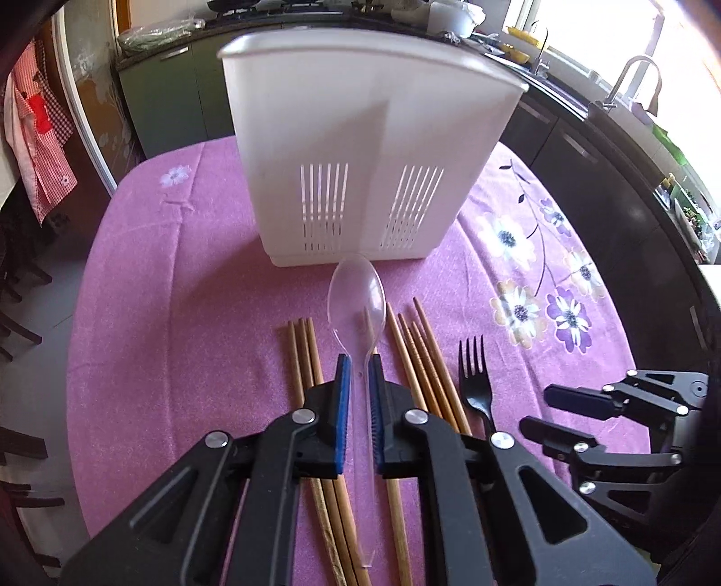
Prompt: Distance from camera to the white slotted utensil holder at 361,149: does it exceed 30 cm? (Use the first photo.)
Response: Nope.

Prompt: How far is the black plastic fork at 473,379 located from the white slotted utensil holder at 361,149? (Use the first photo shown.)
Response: Roughly 16.4 cm.

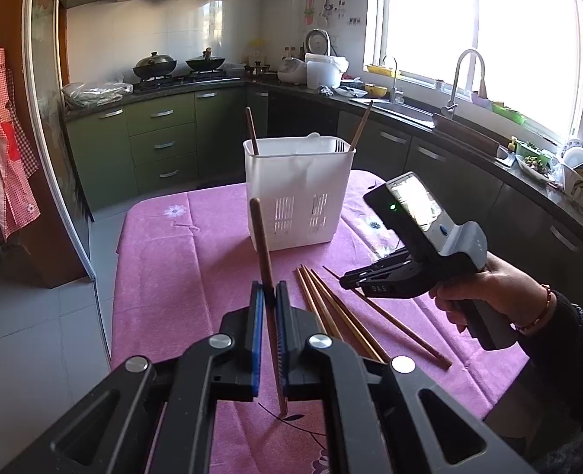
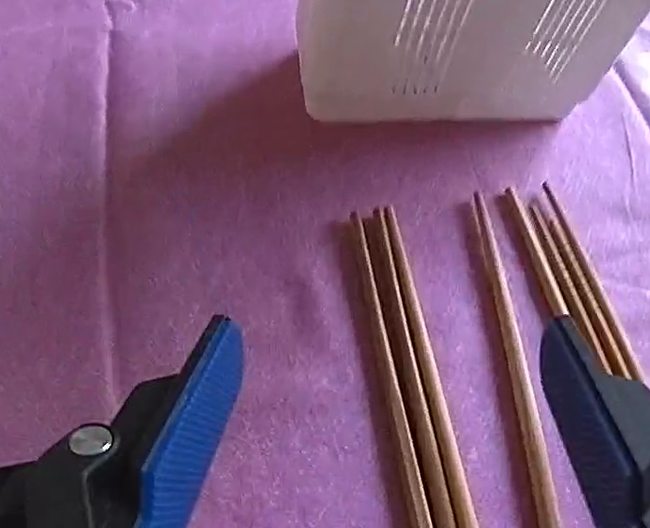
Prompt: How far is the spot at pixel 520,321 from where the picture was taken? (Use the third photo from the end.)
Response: Roughly 21.0 cm.

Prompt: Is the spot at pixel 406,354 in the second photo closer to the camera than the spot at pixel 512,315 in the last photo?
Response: Nope.

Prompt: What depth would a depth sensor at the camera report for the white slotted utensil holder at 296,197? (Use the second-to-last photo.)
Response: Roughly 35.3 cm.

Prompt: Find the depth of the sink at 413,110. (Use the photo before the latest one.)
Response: Roughly 123.3 cm.

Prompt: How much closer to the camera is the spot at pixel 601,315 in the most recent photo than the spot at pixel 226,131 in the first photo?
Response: 109.8 cm.

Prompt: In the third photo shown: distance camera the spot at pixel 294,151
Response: Roughly 23.9 cm.

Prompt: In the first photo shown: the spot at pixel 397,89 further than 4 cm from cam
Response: Yep.

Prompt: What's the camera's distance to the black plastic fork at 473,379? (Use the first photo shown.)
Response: Roughly 17.9 cm.

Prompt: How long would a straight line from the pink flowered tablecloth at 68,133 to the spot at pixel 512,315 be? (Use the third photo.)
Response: Roughly 19.9 cm.

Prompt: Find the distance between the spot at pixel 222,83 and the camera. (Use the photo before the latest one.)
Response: Roughly 155.9 cm.

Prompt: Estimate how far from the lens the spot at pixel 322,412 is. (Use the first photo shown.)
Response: Roughly 8.0 cm.

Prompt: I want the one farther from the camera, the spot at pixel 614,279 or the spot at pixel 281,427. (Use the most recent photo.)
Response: The spot at pixel 614,279.

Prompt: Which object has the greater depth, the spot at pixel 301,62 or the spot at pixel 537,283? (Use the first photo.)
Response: The spot at pixel 537,283.

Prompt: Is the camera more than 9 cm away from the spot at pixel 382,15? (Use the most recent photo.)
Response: Yep.

